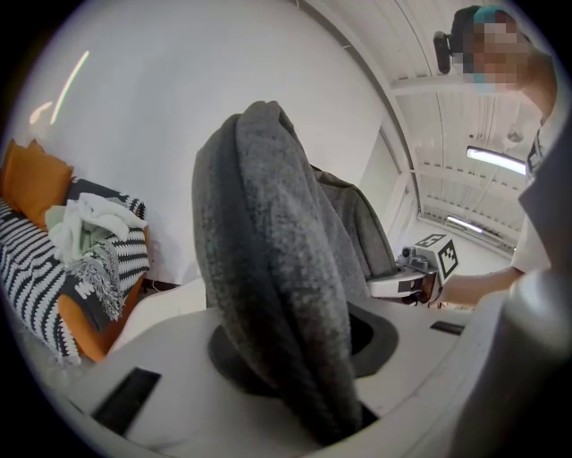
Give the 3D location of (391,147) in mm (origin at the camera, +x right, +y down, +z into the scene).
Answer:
(1689, -1354, 1791)

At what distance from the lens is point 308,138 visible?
907mm

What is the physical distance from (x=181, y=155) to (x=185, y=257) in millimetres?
624

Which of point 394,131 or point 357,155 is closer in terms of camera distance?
point 357,155

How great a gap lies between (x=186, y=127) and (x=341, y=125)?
1195mm

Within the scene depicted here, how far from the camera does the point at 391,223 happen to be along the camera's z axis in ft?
8.294

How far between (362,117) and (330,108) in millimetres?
502

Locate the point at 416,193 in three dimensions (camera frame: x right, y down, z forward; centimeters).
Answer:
(370.8, -98.3, 312.0)

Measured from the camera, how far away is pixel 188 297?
408mm

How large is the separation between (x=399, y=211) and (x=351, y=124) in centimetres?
296.4

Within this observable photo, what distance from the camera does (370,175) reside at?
174.5 centimetres

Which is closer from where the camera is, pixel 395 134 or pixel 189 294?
pixel 189 294

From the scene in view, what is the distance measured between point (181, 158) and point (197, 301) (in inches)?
28.11

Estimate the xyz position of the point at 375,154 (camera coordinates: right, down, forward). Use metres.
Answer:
(1.243, -1.070, 1.667)

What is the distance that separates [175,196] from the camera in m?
0.612

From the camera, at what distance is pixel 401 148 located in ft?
5.908

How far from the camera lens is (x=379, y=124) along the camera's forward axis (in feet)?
4.183

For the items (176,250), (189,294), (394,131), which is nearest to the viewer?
(189,294)

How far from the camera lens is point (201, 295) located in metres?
0.428

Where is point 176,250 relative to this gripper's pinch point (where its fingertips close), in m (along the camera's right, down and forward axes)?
(-0.742, 0.102, 0.590)

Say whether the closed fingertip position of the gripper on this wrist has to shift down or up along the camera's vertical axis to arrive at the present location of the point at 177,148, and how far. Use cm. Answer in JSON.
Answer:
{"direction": "up", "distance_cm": 47.5}

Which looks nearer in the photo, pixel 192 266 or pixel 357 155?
pixel 192 266

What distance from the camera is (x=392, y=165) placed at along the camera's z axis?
209.6 cm

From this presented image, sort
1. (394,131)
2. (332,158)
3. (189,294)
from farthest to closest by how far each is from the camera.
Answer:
(394,131), (332,158), (189,294)

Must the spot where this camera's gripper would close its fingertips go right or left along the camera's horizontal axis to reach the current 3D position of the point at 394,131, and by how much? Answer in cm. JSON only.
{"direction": "right", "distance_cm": 158.8}

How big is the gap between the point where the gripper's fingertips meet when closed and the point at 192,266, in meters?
0.989

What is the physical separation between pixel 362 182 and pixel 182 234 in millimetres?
2005
